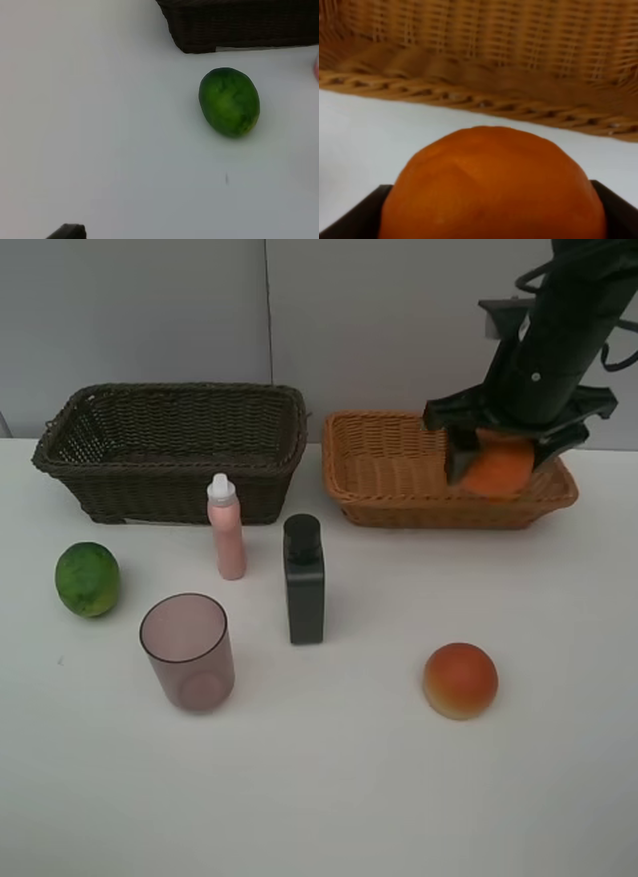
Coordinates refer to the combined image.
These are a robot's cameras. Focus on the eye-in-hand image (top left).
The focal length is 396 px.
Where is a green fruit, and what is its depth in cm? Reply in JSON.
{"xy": [229, 102], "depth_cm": 42.0}
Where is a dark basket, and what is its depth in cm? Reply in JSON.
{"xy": [260, 24], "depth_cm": 49.6}
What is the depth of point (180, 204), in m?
0.403
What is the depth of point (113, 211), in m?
0.397
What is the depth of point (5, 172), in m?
0.422
